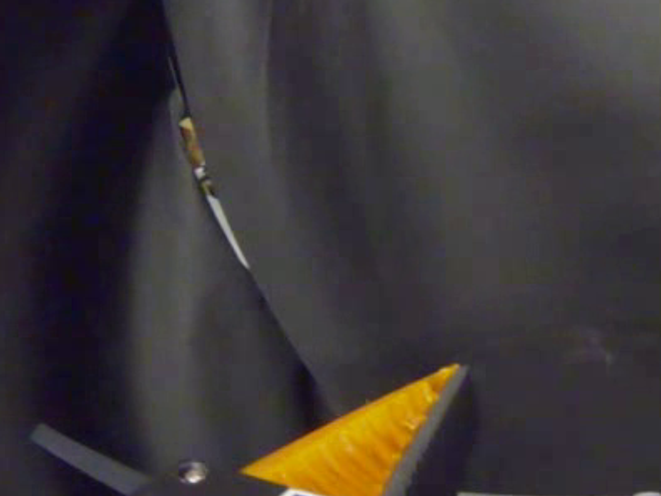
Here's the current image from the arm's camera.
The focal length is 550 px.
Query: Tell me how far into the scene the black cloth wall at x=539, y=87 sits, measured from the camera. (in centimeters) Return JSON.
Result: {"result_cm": 27.2}
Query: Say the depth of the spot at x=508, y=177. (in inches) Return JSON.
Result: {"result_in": 12.4}
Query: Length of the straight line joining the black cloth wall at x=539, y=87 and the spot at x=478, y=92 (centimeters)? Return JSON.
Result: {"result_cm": 3.6}
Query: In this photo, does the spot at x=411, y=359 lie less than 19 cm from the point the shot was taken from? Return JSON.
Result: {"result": false}
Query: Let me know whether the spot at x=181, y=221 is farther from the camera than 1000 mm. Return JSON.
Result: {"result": false}
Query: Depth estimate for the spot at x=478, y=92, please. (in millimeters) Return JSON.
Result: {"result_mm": 289}
